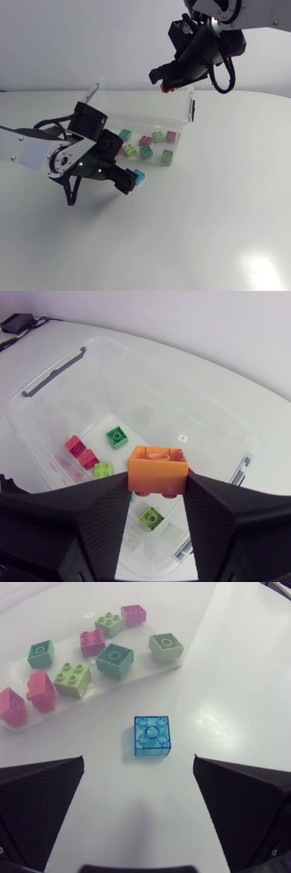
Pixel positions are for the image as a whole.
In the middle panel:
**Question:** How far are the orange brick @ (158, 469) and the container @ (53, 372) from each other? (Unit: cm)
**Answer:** 23.3

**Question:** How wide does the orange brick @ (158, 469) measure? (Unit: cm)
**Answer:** 3.0

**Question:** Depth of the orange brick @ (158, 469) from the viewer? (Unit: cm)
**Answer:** 9.1

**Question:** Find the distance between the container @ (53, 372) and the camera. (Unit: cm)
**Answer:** 23.2

